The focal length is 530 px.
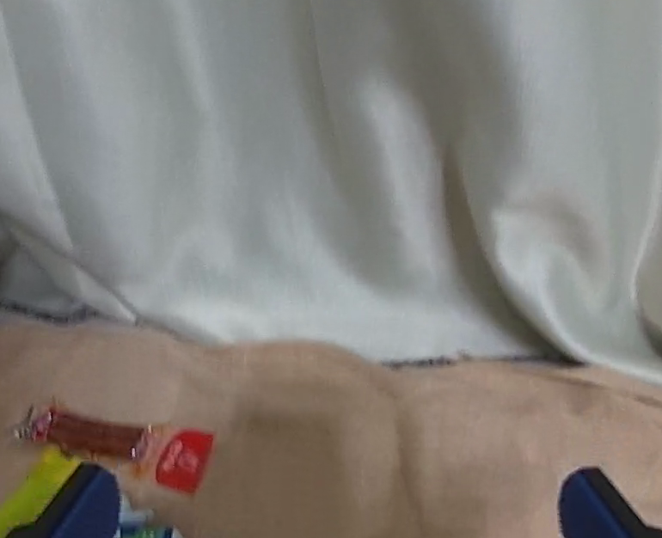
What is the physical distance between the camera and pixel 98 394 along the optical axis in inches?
12.18

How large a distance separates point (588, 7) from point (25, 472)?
37.4 centimetres

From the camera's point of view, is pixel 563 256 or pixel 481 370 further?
pixel 481 370

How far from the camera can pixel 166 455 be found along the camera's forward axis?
0.27 m

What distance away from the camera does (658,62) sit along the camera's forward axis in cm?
20.8

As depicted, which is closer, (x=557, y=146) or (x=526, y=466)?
(x=557, y=146)

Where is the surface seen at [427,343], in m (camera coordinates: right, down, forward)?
(0.065, 0.050, 0.351)

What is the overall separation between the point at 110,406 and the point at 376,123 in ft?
0.76

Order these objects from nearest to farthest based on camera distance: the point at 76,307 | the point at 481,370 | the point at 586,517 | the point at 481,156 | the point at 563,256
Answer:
1. the point at 586,517
2. the point at 481,156
3. the point at 563,256
4. the point at 481,370
5. the point at 76,307

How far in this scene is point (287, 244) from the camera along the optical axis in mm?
354

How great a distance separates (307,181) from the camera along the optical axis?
330 mm

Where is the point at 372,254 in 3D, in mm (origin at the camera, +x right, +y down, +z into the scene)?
(28, -9, 350)

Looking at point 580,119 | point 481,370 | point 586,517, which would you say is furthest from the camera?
point 481,370

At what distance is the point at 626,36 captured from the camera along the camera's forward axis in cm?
19.7

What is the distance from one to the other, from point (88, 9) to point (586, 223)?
0.977 ft

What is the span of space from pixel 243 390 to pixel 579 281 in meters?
0.21

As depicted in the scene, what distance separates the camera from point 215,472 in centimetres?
26.3

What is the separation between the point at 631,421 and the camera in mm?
262

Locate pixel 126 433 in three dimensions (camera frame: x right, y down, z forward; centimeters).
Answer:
(-11.8, 9.2, 27.6)

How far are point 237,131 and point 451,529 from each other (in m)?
0.25

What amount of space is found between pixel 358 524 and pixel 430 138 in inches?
7.98

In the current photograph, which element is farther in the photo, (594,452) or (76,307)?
(76,307)

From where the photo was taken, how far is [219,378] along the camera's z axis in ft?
1.03
